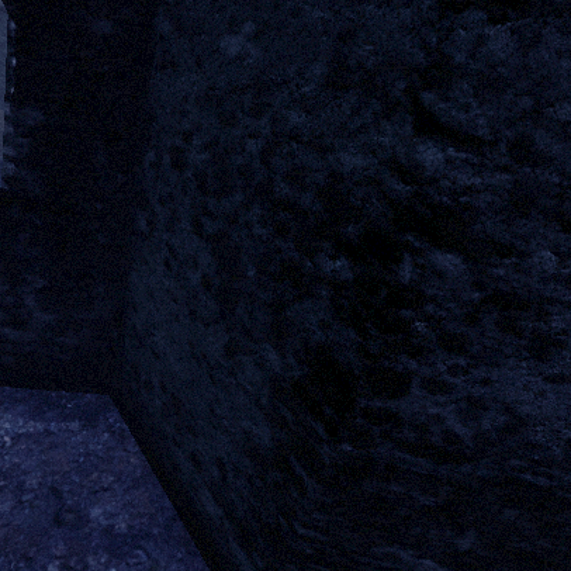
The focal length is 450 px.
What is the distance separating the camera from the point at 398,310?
2.23m

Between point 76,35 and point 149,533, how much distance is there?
170 inches

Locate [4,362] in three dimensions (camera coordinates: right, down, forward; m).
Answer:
(-3.02, 0.81, 5.14)

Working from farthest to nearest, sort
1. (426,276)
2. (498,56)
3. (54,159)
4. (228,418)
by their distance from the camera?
(54,159), (228,418), (426,276), (498,56)

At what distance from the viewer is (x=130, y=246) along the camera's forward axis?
4546 mm

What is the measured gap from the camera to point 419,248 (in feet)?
6.78

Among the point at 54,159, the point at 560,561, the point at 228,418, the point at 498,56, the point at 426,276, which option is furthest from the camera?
the point at 54,159

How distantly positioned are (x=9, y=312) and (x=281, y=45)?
3991 mm

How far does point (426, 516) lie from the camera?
2.81 metres

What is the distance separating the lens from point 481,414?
2.41 meters

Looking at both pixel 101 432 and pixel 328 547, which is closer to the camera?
pixel 328 547

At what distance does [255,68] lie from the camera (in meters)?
2.75

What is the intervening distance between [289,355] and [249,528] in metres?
1.54

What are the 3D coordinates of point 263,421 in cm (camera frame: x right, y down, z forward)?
(-14, 93, 320)

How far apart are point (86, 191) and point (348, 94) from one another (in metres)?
3.00

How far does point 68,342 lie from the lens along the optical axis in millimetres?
5105

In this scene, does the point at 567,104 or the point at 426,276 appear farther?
the point at 426,276

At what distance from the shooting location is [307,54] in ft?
7.90

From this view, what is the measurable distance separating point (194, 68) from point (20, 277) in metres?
2.85

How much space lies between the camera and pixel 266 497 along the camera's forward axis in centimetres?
329

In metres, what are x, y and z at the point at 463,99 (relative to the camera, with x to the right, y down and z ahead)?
(0.74, -0.78, 1.79)

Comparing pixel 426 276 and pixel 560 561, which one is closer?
pixel 426 276

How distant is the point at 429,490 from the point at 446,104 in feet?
7.14
